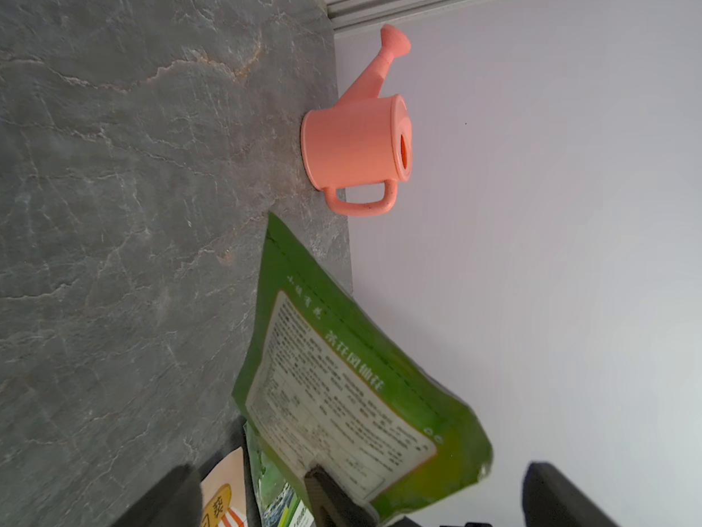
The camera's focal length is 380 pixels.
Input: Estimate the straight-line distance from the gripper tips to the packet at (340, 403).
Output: The straight-line distance between the gripper tips and the packet at (340, 403) is 3.8 cm.
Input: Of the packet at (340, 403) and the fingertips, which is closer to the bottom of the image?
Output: The fingertips are closer to the bottom edge than the packet at (340, 403).
